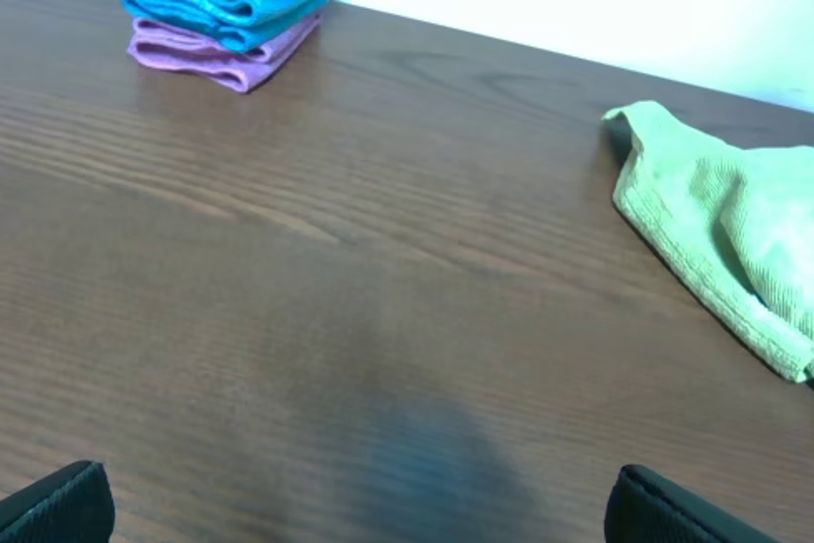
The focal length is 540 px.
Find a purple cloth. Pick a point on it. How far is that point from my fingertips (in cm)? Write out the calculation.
Where the fingertips would meet: at (350, 492), depth ≈ 9.5 cm
Purple cloth: at (172, 49), depth ≈ 40.6 cm
Forward = object depth − fingertip depth = 40.6 − 9.5 = 31.1 cm
Right of the fingertips ≈ -13.7 cm
Down from the fingertips ≈ -22.3 cm
Total distance = √(forward² + right² + down²) = √(31.1² + (-13.7)² + (-22.3)²) = 40.6 cm
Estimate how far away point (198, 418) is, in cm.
23.4
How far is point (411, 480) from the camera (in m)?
0.23
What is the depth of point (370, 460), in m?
0.23
